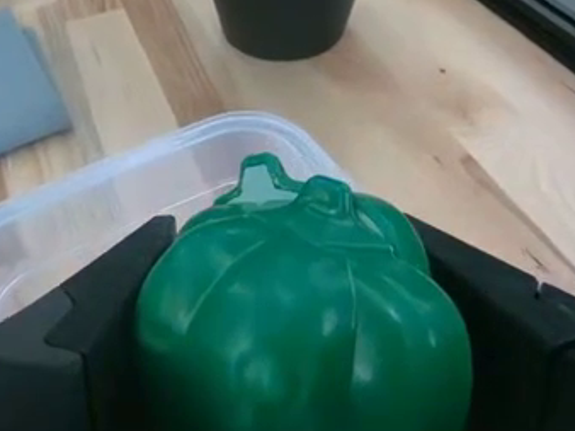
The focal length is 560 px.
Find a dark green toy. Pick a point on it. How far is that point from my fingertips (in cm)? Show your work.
Where the fingertips would meet: pixel (282, 233), depth ≈ 10.9 cm
Dark green toy: pixel (303, 338), depth ≈ 6.2 cm
Forward = object depth - fingertip depth = 6.2 - 10.9 = -4.7 cm
Right of the fingertips ≈ -0.2 cm
Down from the fingertips ≈ 0.4 cm
Straight-line distance = √(forward² + right² + down²) = √((-4.7)² + (-0.2)² + 0.4²) = 4.7 cm
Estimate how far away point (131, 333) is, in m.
0.07
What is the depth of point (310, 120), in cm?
30.8
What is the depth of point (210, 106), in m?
0.32
